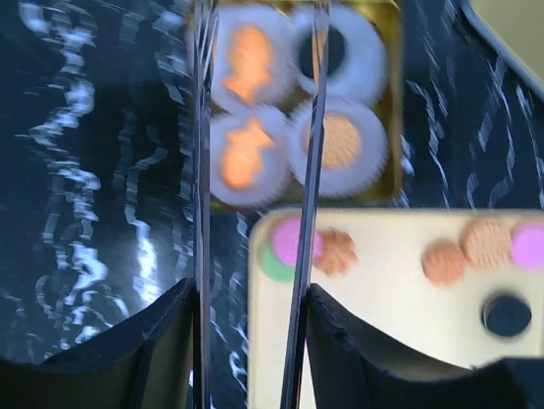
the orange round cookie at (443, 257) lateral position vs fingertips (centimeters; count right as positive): +18
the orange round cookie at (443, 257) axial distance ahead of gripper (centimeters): 14
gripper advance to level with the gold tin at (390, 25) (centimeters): 26
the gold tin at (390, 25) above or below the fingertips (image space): above
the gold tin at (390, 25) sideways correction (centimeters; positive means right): +11
